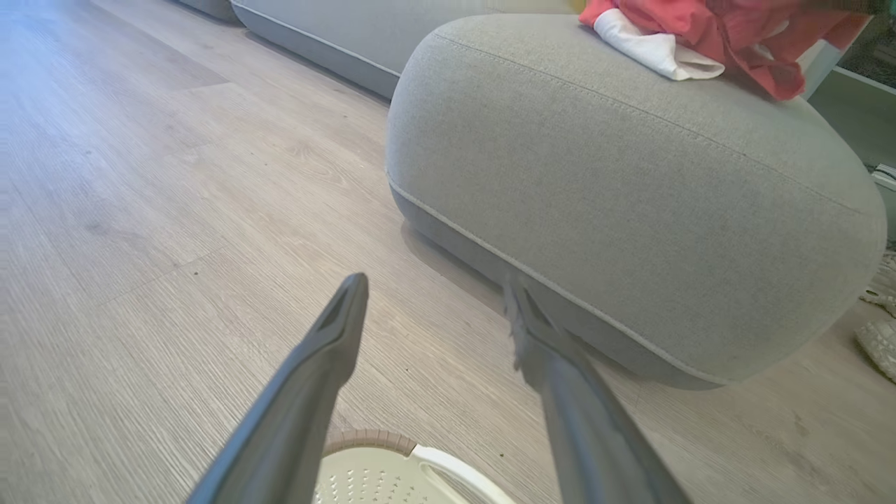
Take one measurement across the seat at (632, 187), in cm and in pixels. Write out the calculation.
True span ~ 32.3 cm
Edges: (579, 334), (671, 82)
Span in pixels = sqrt((671 - 579)**2 + (334 - 82)**2) = 268 px
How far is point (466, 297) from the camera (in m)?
0.561
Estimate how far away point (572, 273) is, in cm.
42.2
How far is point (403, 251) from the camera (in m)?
0.612
